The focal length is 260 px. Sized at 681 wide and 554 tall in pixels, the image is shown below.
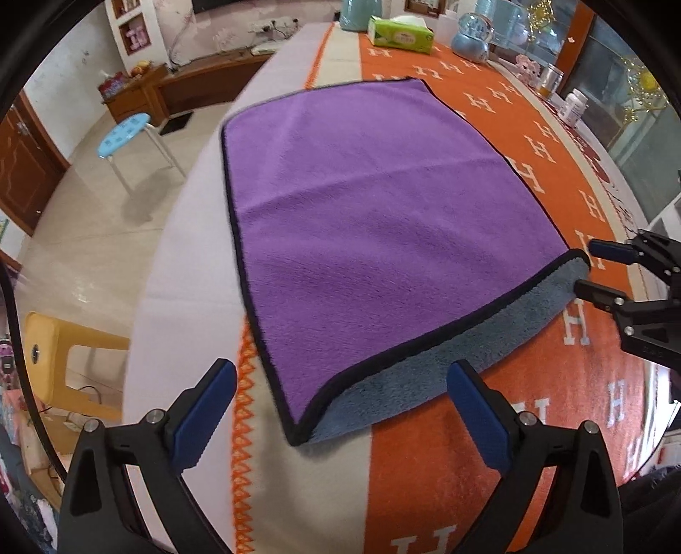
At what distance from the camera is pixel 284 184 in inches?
7.57

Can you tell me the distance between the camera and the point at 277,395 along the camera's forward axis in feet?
0.442

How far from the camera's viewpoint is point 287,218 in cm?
18.0

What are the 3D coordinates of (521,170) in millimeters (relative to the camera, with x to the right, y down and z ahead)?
(216, -139, 231)

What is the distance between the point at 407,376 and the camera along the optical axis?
128mm

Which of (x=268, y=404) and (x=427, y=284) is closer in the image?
(x=268, y=404)

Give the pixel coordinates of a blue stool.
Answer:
(124, 137)

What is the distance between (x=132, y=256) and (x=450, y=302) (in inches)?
57.17

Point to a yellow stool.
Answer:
[55, 354]

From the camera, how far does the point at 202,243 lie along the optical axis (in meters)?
0.177

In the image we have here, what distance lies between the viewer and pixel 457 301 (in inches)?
6.33

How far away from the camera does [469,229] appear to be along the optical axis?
7.27 inches

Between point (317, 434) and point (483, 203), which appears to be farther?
point (483, 203)

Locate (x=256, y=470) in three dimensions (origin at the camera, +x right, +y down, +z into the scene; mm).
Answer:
(-49, 107, 122)

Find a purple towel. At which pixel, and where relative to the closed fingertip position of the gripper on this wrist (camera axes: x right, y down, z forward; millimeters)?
(375, 222), offset (26, -82, 50)

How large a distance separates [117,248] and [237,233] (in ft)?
4.798

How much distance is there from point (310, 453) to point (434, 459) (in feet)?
0.245

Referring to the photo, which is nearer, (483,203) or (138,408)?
(138,408)

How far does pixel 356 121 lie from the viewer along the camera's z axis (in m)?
0.231

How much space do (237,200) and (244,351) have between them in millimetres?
116
